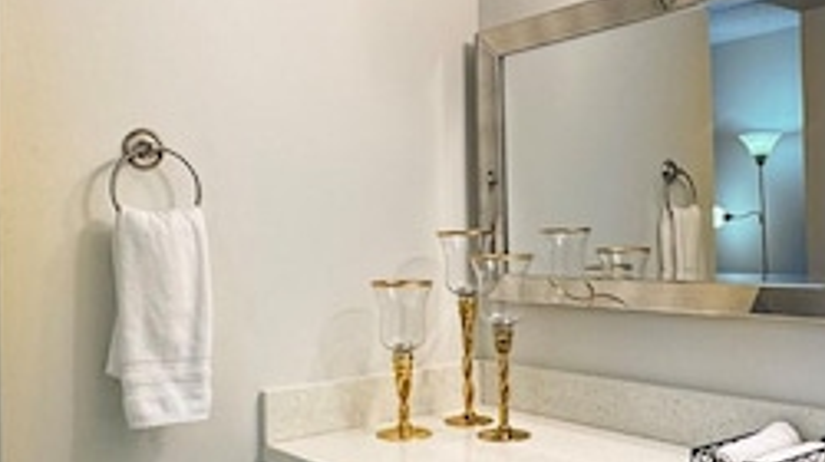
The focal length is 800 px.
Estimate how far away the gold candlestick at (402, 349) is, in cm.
182.5
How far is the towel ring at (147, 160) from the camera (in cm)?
147.6
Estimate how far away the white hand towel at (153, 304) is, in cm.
142.2
